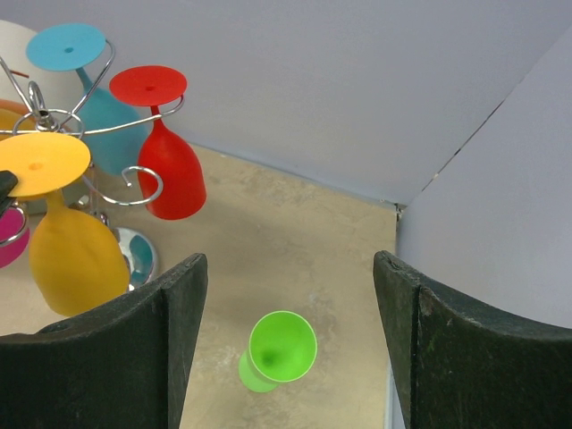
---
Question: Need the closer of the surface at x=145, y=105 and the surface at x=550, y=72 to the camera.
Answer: The surface at x=145, y=105.

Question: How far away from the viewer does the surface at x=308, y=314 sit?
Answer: 62.4 cm.

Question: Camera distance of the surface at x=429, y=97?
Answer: 59.6 cm.

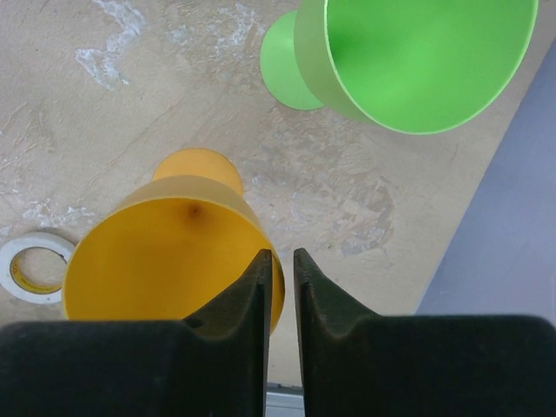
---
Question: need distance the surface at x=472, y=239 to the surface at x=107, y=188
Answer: 36.1 cm.

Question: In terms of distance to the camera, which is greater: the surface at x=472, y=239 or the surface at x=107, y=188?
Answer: The surface at x=472, y=239.

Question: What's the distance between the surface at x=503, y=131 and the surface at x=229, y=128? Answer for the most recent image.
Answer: 26.5 cm.

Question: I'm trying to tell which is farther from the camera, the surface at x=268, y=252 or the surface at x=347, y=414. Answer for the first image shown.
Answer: The surface at x=268, y=252.

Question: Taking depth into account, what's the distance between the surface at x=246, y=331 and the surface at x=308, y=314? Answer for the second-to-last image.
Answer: 11.5 cm.

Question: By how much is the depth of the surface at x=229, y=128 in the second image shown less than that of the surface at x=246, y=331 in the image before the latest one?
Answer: 30.7 cm.

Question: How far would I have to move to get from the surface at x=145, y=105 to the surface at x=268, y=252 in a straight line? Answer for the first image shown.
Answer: 38.9 cm.

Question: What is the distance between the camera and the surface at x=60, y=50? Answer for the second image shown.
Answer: 23.4 cm.

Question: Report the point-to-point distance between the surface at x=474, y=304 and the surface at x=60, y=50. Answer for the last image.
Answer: 42.6 cm.

